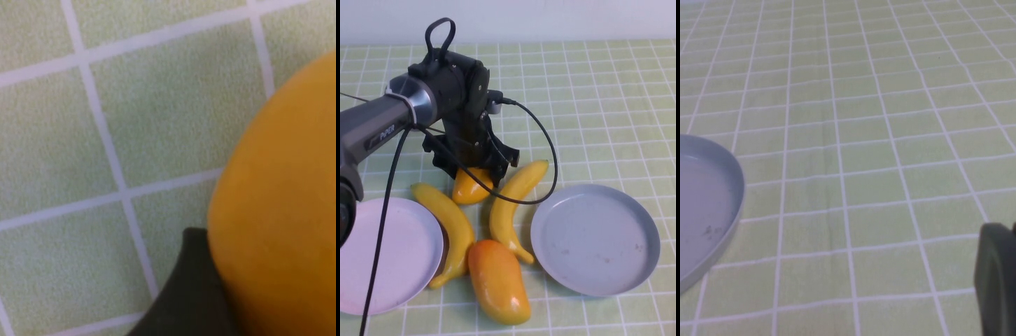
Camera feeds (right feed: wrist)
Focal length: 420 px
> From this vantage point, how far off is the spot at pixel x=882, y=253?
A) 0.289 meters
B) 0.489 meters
A) 0.289 meters
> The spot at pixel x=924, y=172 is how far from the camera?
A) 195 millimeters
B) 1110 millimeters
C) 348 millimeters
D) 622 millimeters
C) 348 millimeters
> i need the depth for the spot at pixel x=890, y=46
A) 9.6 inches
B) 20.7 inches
B) 20.7 inches
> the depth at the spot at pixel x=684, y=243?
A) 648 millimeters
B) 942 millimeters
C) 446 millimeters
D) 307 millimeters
D) 307 millimeters
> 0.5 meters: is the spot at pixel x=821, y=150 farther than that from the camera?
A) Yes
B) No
B) No
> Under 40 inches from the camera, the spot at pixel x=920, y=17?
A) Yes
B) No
A) Yes
